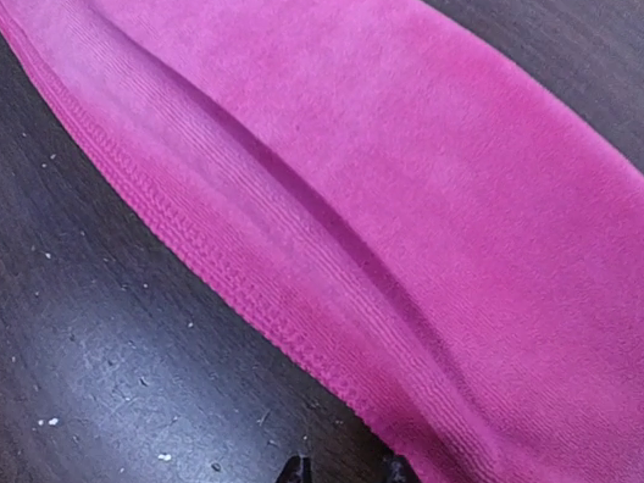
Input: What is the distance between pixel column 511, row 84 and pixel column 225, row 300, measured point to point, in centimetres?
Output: ~13.4 centimetres
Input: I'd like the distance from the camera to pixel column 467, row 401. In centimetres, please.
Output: Estimated at 11.7 centimetres.
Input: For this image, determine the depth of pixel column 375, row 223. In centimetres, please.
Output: That's 13.4 centimetres.
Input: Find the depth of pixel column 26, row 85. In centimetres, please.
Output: About 16.9 centimetres from the camera.
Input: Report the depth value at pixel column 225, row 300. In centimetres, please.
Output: Depth: 13.5 centimetres.
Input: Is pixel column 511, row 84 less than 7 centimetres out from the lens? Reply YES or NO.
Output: NO
